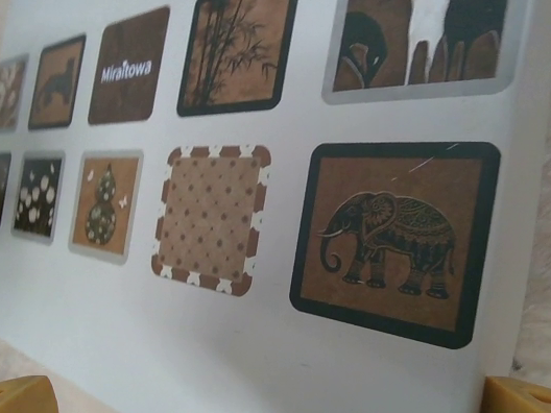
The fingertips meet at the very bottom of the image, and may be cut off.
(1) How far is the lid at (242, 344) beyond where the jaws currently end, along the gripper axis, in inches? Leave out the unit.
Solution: 0.7
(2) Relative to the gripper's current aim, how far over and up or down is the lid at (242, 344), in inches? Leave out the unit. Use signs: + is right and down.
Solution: -0.2, 0.0
